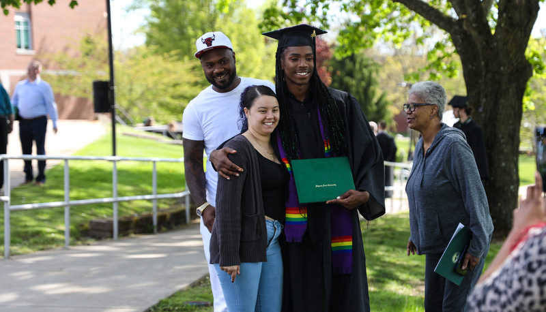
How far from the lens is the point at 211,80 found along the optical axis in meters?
3.65

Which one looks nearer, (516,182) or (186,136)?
(186,136)

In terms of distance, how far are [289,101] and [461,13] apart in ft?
21.3

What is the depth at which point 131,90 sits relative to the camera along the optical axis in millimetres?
26531

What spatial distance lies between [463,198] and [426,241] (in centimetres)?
40

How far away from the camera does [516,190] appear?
8.30 metres

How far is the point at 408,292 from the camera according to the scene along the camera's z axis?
217 inches

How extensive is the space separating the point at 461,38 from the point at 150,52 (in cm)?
2203

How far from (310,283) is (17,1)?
21.3 feet

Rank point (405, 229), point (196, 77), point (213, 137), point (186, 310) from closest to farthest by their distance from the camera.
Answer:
point (213, 137) → point (186, 310) → point (405, 229) → point (196, 77)

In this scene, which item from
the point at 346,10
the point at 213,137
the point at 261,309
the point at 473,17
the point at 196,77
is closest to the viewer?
the point at 261,309

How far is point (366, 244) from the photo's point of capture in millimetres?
8195

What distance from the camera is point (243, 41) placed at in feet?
94.9

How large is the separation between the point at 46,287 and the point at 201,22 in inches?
976

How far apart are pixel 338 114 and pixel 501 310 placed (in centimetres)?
179

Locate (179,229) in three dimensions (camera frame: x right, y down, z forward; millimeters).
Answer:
(-1707, 1335, 9609)

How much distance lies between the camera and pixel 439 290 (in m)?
3.47

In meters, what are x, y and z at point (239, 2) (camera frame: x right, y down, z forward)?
(-1.84, -8.37, 28.72)

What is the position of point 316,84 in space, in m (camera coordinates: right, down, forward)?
(0.26, -0.43, 3.15)

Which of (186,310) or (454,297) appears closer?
(454,297)

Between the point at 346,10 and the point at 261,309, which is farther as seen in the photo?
the point at 346,10

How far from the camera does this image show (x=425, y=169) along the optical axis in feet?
11.2

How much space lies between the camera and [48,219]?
8.25 m
